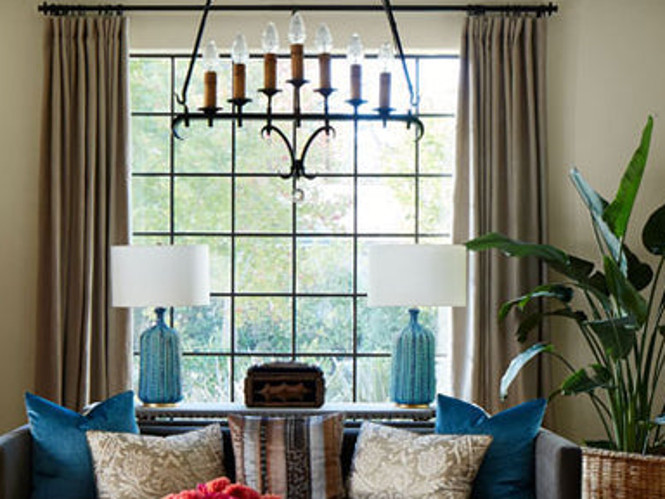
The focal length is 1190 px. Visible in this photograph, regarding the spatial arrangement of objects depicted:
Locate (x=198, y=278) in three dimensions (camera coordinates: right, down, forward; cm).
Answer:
(-59, 13, 522)

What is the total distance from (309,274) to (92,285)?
118 centimetres

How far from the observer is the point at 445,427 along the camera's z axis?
4.61m

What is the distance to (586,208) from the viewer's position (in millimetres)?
6404

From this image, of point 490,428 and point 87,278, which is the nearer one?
point 490,428

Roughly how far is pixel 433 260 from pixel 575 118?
1.68m

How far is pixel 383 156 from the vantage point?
21.7ft

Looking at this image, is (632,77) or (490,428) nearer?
(490,428)

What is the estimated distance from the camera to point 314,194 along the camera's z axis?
259 inches

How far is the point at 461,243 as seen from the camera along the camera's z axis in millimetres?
6354

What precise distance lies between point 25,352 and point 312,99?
205 cm

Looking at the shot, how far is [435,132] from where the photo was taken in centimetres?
658

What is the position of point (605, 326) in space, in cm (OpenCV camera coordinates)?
(128, 37, 560)

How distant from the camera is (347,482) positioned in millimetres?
4550

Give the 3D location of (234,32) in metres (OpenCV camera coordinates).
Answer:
(-0.53, -1.16, 6.52)

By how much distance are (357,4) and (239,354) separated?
1982 millimetres

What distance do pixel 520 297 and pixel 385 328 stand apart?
820mm

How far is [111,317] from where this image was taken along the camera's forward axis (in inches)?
245

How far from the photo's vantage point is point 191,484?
436cm

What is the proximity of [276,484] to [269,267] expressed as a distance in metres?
2.25
